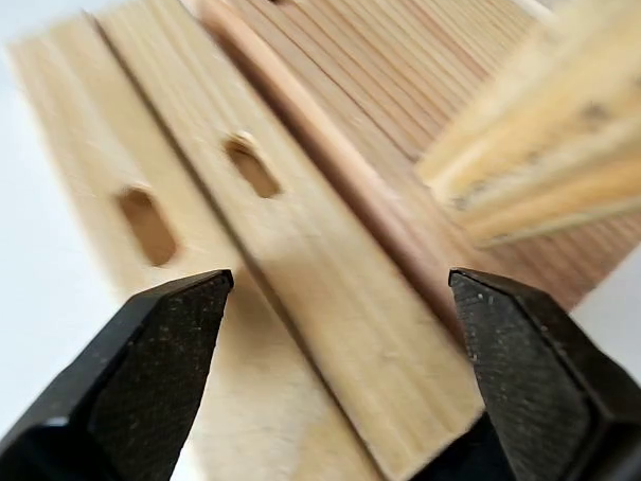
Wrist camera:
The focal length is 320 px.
<question>If I'm looking through this camera, how far away is the spot at (x=481, y=46)? Answer in millimeters. Number only.</question>
<answer>165</answer>
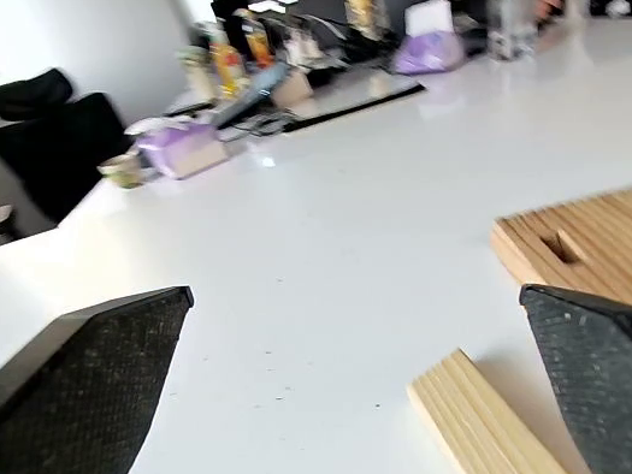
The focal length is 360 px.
<question>If I'm looking through this camera, how far away is the spot at (x=367, y=413)? Answer in millimeters. Number only.</question>
<answer>199</answer>
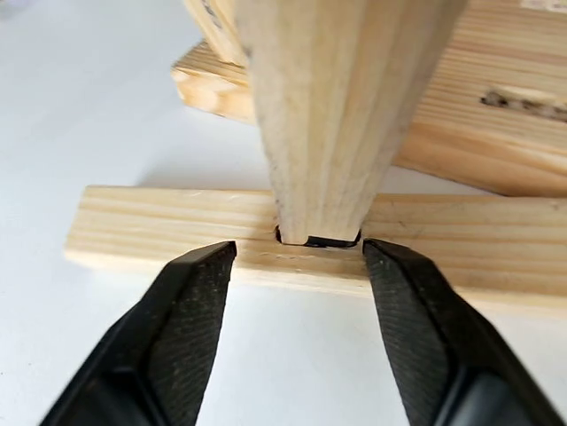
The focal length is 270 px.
<question>If I'm looking through this camera, how far away is the spot at (x=264, y=264)? Answer in millimeters. Number only.</question>
<answer>103</answer>
